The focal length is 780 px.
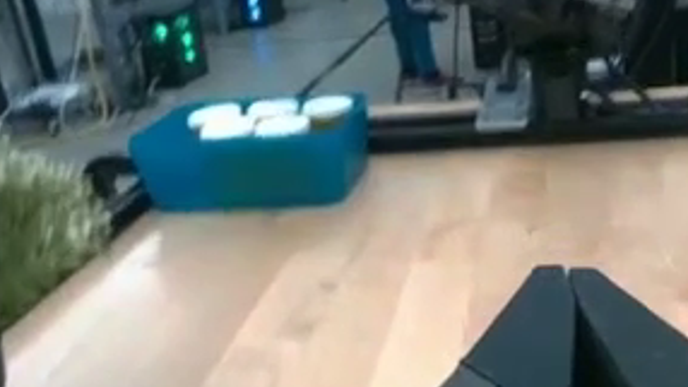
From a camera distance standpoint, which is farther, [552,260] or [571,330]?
[552,260]

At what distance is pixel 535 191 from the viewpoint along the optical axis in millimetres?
627

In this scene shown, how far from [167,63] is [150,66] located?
3.49 inches

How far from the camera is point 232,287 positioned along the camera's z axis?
55.8 cm

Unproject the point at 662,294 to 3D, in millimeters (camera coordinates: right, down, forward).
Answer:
(192, 62, 445)

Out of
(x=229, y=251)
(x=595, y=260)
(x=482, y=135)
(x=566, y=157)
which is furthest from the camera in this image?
(x=482, y=135)

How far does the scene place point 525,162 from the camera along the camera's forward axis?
690 millimetres

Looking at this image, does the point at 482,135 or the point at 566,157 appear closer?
the point at 566,157

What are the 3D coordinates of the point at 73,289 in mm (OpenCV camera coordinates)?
(-185, 67, 596)

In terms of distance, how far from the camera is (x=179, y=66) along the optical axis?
433.7cm

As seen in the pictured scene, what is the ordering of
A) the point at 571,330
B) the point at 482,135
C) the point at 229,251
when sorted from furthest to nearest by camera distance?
the point at 482,135 → the point at 229,251 → the point at 571,330

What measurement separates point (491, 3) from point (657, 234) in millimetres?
201

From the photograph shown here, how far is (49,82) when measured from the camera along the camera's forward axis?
426.0 cm

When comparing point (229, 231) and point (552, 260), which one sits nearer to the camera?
point (552, 260)

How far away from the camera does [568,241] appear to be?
533mm

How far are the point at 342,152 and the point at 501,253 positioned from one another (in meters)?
0.185

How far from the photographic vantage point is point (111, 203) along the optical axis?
707 mm

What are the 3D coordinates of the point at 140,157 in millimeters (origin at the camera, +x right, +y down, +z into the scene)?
(-163, -31, 692)

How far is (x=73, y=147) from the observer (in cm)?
381.1

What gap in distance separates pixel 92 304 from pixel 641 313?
52.3cm

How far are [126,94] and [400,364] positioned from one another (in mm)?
4004

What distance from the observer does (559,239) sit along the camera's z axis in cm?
53.9

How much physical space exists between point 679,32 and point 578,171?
50.7cm
